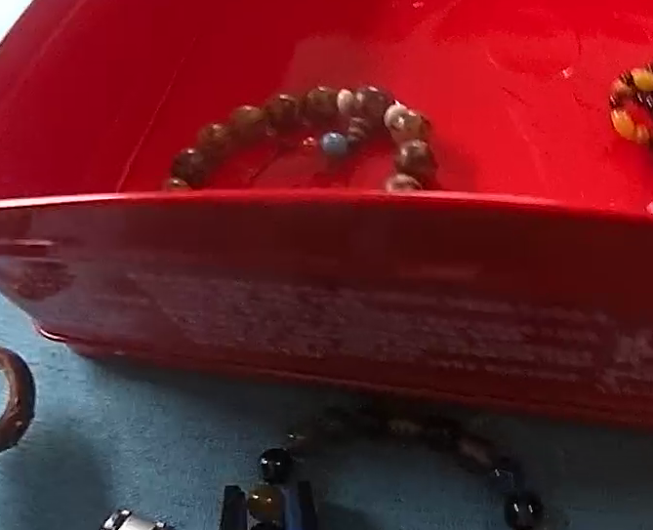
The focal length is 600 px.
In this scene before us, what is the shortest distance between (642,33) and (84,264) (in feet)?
0.595

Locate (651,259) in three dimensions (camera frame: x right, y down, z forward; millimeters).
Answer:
(40, -2, 66)

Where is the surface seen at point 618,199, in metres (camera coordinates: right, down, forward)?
(0.073, -0.018, 0.137)

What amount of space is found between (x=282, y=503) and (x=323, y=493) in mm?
11

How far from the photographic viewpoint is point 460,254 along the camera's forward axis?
0.076 metres

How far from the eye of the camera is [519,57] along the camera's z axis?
0.173m

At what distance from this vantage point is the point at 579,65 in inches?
6.54

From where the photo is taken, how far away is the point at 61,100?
0.145 m

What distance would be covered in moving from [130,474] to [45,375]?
43 millimetres

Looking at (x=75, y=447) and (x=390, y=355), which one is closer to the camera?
(x=390, y=355)

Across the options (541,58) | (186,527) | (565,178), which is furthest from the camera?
(541,58)

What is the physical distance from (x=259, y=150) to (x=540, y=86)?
0.277ft

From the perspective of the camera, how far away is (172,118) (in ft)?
0.613

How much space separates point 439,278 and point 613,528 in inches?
2.54

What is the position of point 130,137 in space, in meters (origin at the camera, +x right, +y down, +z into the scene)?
(-0.059, -0.040, 0.174)

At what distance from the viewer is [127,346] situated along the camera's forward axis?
136 millimetres

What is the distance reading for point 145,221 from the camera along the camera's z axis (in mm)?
84

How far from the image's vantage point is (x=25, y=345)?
15.8cm

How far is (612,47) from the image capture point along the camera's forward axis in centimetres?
16.9

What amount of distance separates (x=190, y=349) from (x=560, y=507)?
0.084 metres

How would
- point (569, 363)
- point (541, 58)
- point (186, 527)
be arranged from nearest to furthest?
point (569, 363) < point (186, 527) < point (541, 58)

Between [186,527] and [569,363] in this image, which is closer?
[569,363]

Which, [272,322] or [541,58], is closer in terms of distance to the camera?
[272,322]
